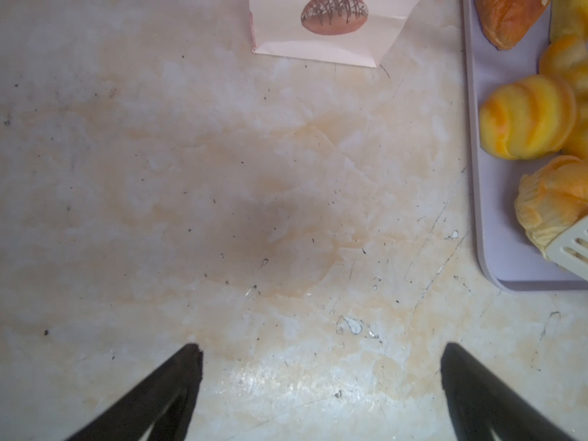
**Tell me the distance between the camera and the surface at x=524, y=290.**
Roughly 20 centimetres.

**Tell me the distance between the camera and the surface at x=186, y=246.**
Roughly 19 centimetres.

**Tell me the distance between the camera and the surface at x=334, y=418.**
Roughly 18 centimetres.

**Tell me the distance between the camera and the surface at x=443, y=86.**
Roughly 22 centimetres.

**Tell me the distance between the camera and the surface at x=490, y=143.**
Roughly 20 centimetres.

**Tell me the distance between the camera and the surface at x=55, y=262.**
Roughly 18 centimetres.

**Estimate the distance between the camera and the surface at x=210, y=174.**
The depth is 19 centimetres.

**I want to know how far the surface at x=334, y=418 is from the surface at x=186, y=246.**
~16 centimetres

